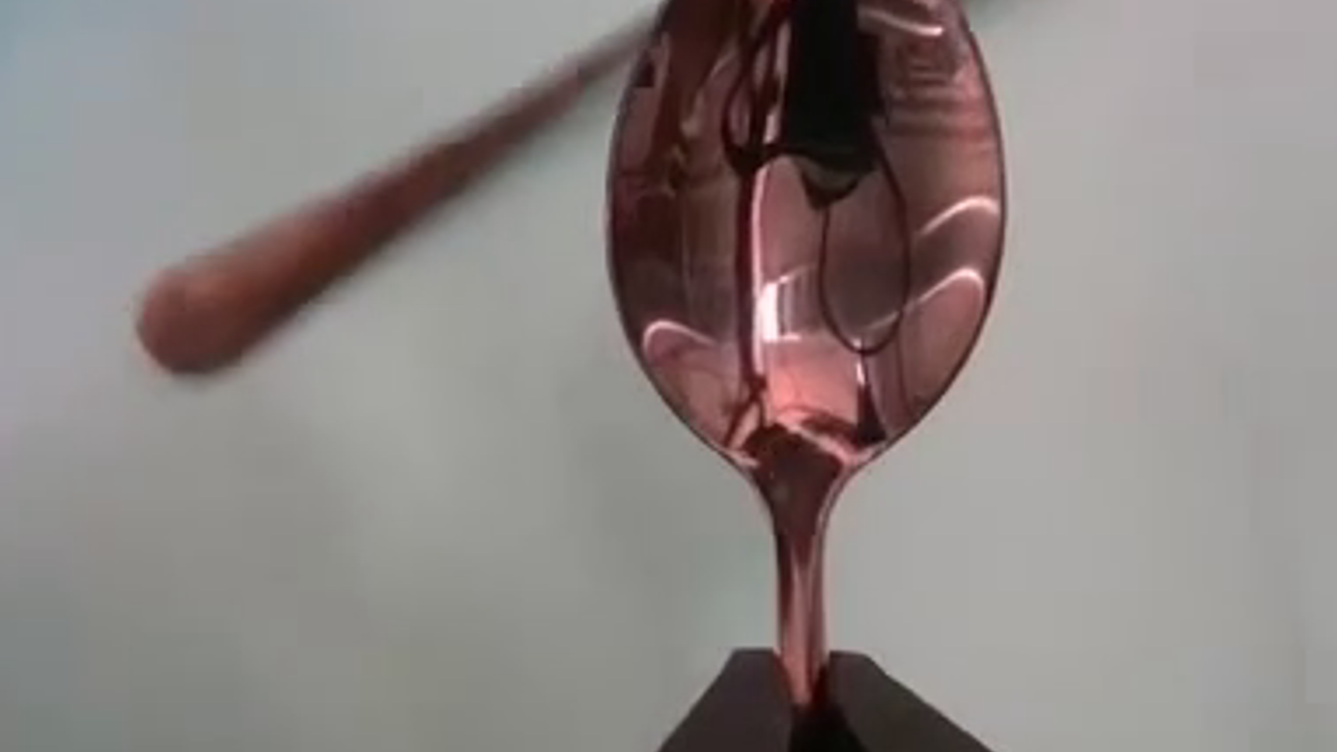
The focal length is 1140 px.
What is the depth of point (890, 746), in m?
0.084
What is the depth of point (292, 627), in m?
0.168
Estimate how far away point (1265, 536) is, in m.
0.169
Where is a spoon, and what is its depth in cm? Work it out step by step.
Pixel: (803, 197)
Edge pixels: (617, 295), (992, 295)
Apparent span = 992 - 617 = 375 px
Real span ≈ 3.4 cm
Distance = focal length × real span / apparent span = 1140 × 3.4 / 375 = 10.3 cm
